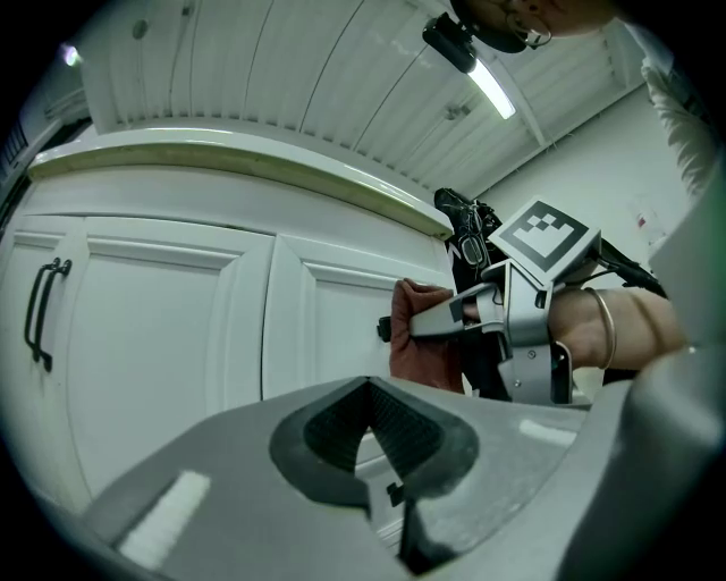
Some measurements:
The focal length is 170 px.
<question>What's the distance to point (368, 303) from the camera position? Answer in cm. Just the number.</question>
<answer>21.9</answer>
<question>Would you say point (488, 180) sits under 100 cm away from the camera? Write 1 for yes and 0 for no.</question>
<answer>0</answer>
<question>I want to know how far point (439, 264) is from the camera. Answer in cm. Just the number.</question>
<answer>33.0</answer>
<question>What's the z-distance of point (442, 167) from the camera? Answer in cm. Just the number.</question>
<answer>196.0</answer>
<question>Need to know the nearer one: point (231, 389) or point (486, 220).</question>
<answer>point (231, 389)</answer>
